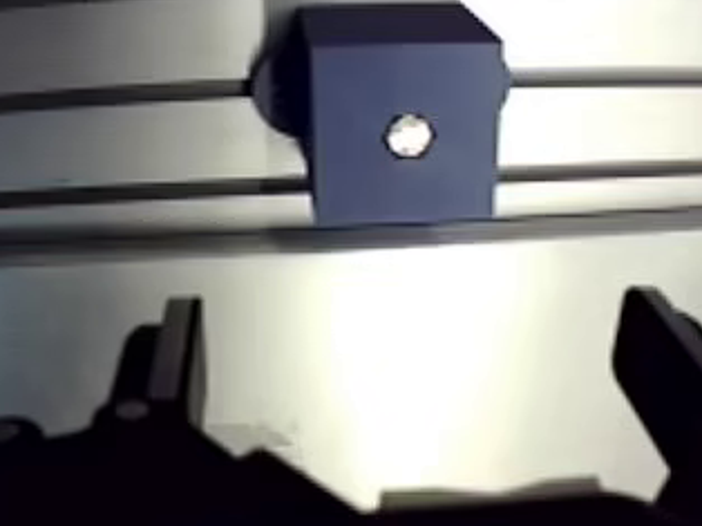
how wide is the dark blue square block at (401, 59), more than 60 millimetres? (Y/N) Y
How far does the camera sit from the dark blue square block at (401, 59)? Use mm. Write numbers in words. three hundred sixteen millimetres
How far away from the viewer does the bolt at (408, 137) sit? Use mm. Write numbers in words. three hundred twenty-eight millimetres
